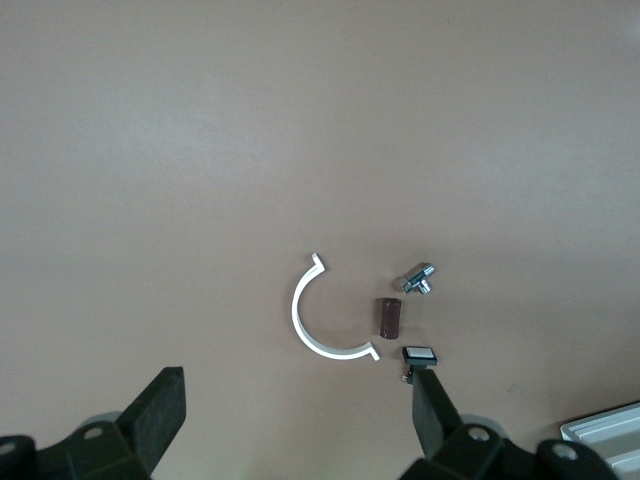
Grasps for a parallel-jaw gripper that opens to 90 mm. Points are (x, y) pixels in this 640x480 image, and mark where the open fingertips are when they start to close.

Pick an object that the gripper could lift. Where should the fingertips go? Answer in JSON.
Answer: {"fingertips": [[374, 315], [402, 317]]}

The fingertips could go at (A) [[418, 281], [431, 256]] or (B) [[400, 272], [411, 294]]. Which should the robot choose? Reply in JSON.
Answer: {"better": "B", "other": "finger_hits_object"}

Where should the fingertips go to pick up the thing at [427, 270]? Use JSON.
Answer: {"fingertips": [[409, 266], [429, 294]]}

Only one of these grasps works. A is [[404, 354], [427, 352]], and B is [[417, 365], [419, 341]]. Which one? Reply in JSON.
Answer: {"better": "B", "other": "too_narrow"}

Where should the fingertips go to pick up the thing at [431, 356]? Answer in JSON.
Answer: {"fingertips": [[399, 350], [437, 351]]}

